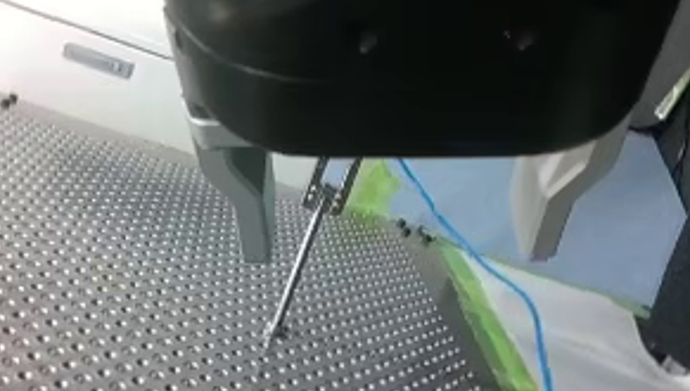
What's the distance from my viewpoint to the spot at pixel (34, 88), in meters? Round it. 1.28 meters
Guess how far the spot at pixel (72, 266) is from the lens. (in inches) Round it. 21 inches
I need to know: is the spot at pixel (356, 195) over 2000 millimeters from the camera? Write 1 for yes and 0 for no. 0
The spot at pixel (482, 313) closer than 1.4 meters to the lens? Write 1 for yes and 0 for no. 1
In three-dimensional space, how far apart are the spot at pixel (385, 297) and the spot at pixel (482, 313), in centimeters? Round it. 12 centimeters
